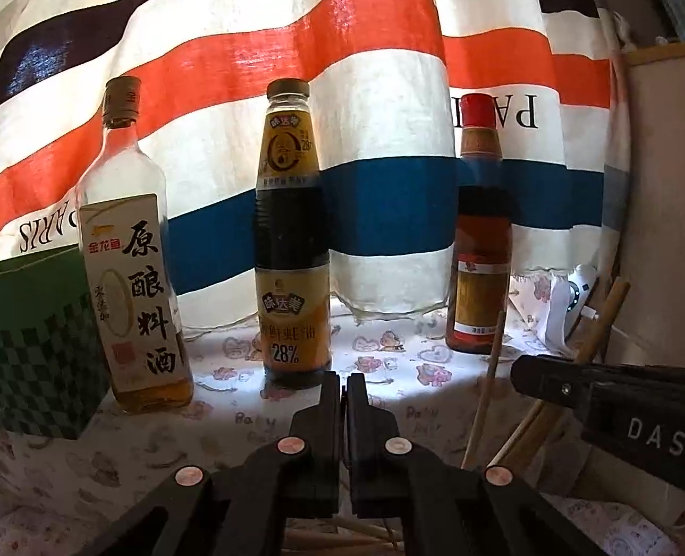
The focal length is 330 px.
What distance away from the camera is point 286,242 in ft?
0.763

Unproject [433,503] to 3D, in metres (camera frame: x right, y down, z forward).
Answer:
(0.020, 0.048, 0.056)

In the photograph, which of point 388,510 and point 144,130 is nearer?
point 388,510

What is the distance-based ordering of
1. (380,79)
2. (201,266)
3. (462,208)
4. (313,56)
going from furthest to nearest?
(462,208)
(201,266)
(313,56)
(380,79)

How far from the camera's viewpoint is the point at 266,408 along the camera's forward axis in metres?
0.227

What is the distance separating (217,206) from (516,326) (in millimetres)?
351

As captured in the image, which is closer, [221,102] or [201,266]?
[221,102]

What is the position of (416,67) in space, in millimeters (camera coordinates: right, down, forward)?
(50, -144, 185)

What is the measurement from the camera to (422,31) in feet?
0.588

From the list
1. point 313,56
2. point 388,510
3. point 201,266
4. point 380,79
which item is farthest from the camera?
point 201,266

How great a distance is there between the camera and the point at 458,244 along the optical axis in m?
0.296

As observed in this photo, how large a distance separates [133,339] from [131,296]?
0.105ft

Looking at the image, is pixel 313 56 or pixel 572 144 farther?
pixel 572 144

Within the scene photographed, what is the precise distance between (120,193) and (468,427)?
1.115 ft

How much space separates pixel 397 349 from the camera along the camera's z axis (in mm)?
318

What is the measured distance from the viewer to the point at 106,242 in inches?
6.92

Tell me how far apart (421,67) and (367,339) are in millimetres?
259

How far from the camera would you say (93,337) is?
0.696 feet

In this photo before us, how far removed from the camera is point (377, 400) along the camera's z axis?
0.241m

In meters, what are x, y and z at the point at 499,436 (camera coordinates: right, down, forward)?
(0.163, 0.161, 0.280)

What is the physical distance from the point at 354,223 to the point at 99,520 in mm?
333

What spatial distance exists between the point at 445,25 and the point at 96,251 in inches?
14.90

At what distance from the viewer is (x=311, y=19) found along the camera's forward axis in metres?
0.200
